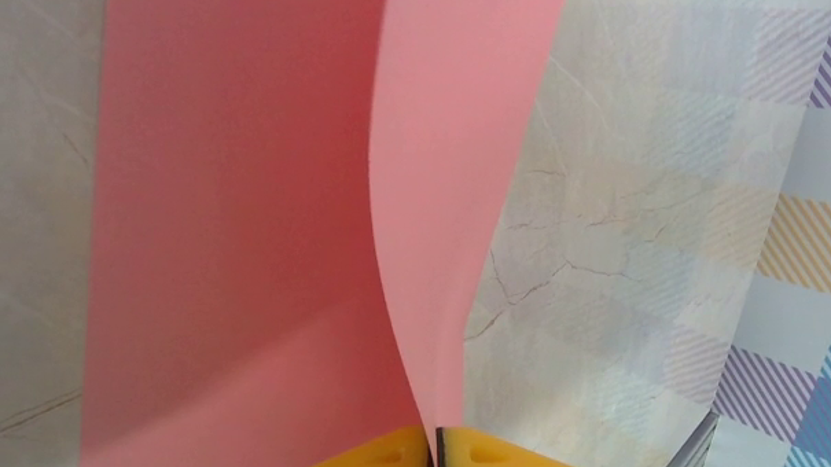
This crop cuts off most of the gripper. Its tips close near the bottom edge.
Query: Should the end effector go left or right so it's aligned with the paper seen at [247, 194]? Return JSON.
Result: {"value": "left"}
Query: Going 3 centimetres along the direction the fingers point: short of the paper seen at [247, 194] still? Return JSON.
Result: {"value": false}
